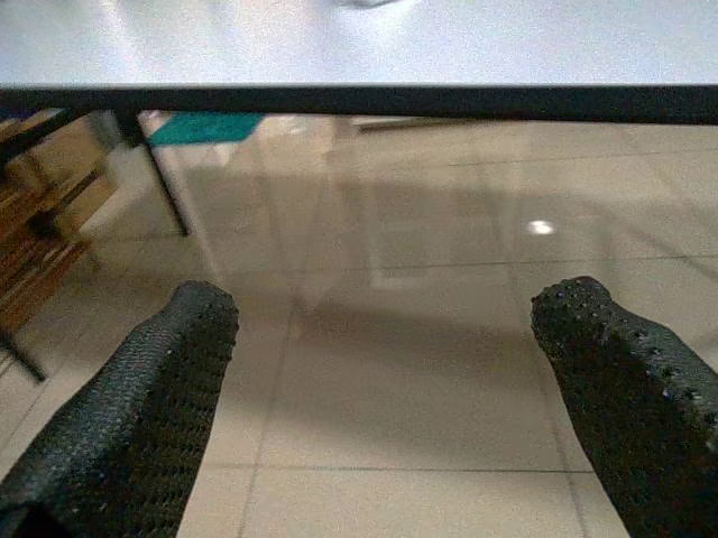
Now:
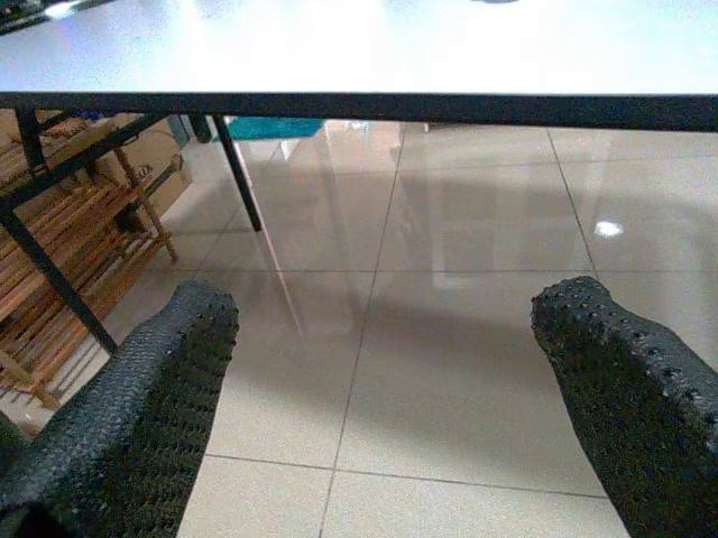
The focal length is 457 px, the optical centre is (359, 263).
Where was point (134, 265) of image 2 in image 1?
[51, 274]
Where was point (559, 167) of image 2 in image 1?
[481, 167]
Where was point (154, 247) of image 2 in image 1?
[73, 255]
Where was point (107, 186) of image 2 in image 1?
[16, 192]
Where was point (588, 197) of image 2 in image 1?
[509, 196]
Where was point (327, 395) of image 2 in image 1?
[254, 397]
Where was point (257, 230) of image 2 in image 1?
[186, 235]
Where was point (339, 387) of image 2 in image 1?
[266, 388]
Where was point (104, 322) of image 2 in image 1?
[18, 336]
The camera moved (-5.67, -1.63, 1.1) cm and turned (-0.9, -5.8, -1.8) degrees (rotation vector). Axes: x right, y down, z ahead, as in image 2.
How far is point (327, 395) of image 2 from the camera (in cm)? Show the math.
Match in image 1: (254, 397)
Lens distortion: small
Without the rotation = (254, 397) rotated by (0.9, 5.8, 1.8) degrees = (298, 384)
Disparity in x = 298 − 327 = -29 px
Pixels from centre = 298 − 359 = -61 px
Depth = (focal length × move right − pixels from centre × move ahead) ÷ disparity = (457 × (-5.67) − (-61) × 1.1) ÷ (-29) = (-2591.19 − (-67.1)) ÷ (-29) = -2524.09 ÷ (-29) = 87.0 cm
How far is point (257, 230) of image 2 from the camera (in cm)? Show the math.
Match in image 1: (186, 235)
Lens distortion: small
Without the rotation = (186, 235) rotated by (0.9, 5.8, 1.8) degrees = (238, 224)
Disparity in x = 238 − 257 = -19 px
Pixels from centre = 238 − 359 = -121 px
Depth = (focal length × move right − pixels from centre × move ahead) ÷ disparity = (457 × (-5.67) − (-121) × 1.1) ÷ (-19) = (-2591.19 − (-133.1)) ÷ (-19) = -2458.09 ÷ (-19) = 129.4 cm
